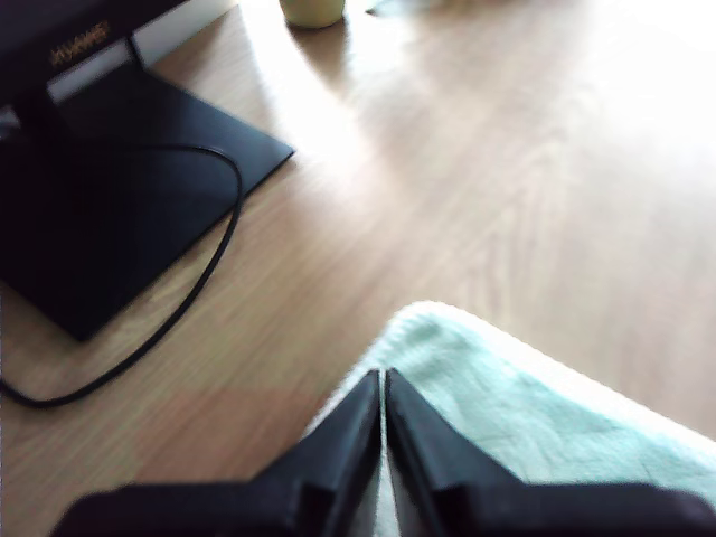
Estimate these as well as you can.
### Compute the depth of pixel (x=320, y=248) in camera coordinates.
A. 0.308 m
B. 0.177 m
A.

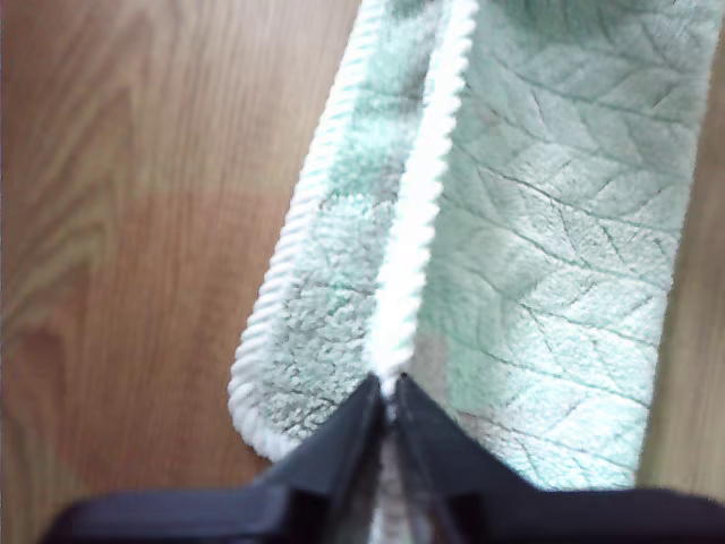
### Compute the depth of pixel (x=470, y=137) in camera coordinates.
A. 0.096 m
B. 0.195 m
B.

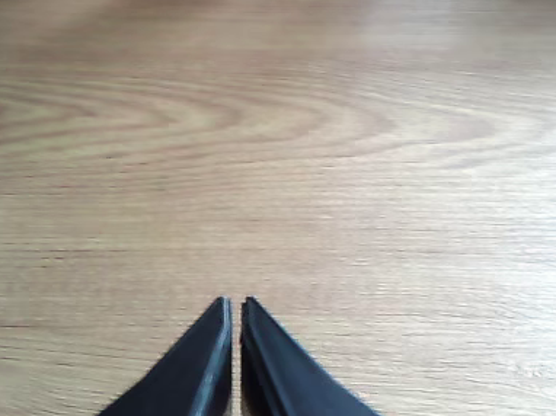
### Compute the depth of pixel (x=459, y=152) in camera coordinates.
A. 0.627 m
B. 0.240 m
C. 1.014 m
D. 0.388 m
B.

